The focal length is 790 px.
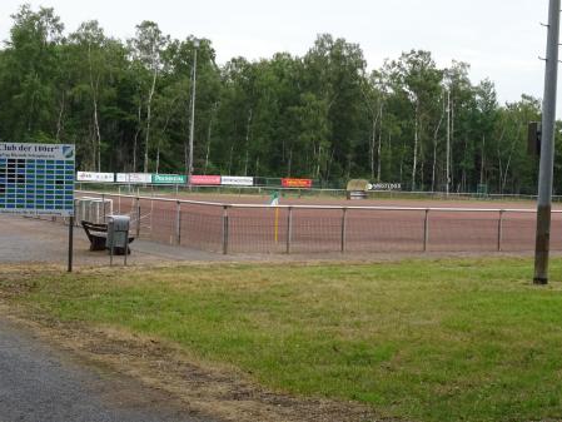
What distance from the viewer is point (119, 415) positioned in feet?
19.0

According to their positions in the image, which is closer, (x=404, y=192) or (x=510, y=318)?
(x=510, y=318)

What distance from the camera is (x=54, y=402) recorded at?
602 cm

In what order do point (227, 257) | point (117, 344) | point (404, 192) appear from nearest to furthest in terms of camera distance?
point (117, 344)
point (227, 257)
point (404, 192)

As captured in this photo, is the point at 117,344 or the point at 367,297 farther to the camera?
the point at 367,297

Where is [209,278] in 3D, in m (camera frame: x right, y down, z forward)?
(-1.20, 1.13, 13.36)

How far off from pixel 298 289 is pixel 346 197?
5899 centimetres

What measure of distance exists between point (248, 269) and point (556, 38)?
681 centimetres

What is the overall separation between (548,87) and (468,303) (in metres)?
4.74

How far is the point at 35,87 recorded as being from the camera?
7971 centimetres

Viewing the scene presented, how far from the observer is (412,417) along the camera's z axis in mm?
5788

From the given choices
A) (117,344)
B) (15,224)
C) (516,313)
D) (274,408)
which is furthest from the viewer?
(15,224)

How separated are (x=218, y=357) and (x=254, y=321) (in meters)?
1.79

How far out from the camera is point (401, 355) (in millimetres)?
7711

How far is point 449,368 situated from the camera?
7177 millimetres

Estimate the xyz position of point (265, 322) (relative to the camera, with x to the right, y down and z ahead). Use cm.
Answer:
(-18, 131, 938)

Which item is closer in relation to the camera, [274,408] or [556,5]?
[274,408]

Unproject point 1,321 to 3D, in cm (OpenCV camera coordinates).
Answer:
(-329, 130, 944)

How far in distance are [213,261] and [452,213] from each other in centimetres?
3022

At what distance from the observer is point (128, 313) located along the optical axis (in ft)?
32.9

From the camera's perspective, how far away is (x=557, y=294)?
1183 cm

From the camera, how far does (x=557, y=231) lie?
98.2ft

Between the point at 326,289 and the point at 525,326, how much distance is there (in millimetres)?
3684
